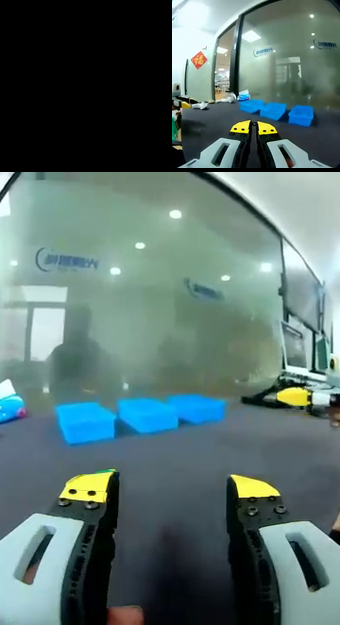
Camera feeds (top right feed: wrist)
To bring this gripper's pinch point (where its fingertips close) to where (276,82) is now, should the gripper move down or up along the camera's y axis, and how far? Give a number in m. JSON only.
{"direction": "up", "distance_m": 0.074}

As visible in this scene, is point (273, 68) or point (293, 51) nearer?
point (293, 51)

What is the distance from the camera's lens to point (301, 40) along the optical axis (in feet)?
1.534

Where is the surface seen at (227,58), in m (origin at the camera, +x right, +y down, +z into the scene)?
(-0.558, -0.511, 1.324)

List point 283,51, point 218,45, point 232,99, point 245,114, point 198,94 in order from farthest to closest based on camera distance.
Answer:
point 218,45 > point 198,94 > point 232,99 > point 283,51 > point 245,114

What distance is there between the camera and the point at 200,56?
4.275 ft

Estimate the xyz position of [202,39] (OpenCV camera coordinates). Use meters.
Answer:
(-1.350, -1.144, 1.255)

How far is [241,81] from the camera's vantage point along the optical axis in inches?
37.81

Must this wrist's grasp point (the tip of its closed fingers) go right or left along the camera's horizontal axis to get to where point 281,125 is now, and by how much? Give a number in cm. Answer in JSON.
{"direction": "right", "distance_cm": 10.7}

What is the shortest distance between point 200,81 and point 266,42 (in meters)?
1.577

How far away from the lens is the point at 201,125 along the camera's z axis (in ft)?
0.746

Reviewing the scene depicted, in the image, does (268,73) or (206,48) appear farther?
(206,48)

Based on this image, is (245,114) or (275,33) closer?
(245,114)

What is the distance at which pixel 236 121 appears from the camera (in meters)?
0.320

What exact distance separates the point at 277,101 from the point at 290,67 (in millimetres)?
321

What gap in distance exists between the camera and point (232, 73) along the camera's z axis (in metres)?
1.008

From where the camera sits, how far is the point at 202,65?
1.375 m

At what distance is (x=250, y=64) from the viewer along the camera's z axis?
0.849 meters

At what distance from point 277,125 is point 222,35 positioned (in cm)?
214.1

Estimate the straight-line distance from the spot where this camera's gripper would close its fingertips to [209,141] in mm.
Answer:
207

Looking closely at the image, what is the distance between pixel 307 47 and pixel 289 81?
33.6cm

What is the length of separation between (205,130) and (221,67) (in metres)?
1.484

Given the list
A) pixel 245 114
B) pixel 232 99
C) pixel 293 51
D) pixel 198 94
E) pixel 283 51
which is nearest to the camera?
pixel 245 114

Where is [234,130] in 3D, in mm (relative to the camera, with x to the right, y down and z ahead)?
(-26, 57, 76)

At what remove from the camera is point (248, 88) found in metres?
0.882

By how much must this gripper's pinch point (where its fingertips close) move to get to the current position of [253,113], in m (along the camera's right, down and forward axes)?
(-0.025, 0.125, 0.311)

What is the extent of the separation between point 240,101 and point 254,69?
0.380 m
